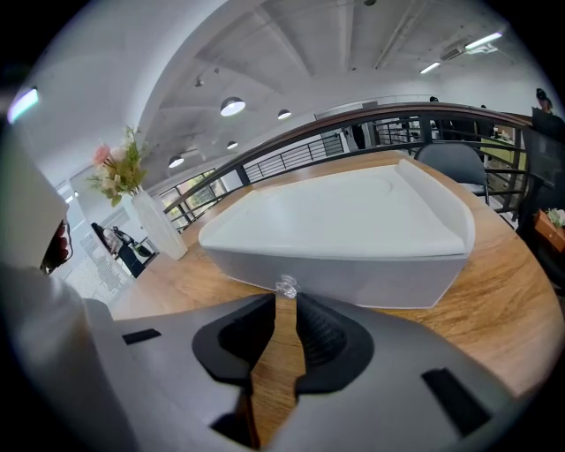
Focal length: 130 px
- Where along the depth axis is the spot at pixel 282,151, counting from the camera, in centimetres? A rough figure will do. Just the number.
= 568
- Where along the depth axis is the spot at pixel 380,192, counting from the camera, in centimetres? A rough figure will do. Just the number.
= 12
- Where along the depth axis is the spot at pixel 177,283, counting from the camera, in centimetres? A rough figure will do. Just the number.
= 24
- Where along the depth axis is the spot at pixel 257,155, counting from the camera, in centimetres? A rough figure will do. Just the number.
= 88
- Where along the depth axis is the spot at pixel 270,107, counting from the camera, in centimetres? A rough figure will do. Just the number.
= 425
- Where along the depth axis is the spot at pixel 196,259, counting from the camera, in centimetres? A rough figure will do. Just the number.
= 31
